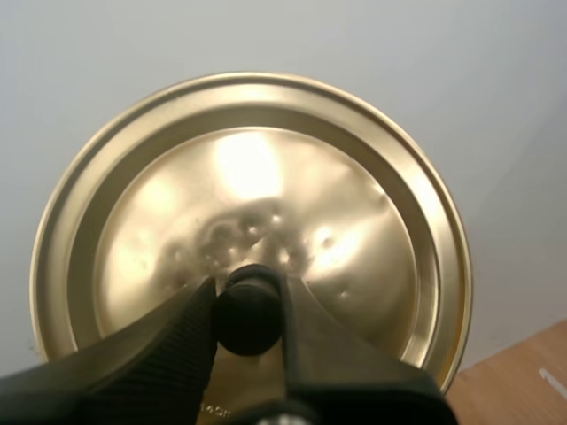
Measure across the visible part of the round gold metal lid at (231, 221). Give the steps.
Actual span ≈ 15.9 cm
Endpoints: (47, 207), (465, 239)
Span in pixels = sqrt((465 - 47)^2 + (239 - 207)^2) = 419 px
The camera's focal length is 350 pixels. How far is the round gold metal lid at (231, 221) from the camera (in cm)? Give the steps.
Depth = focal length * actual span / span in pixels = 350 * 15.9 / 419 = 13.3 cm
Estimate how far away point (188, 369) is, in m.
0.093
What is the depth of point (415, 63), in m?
0.387
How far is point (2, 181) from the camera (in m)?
0.358
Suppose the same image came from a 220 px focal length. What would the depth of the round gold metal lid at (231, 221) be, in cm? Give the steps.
Depth = focal length * actual span / span in pixels = 220 * 15.9 / 419 = 8.3 cm
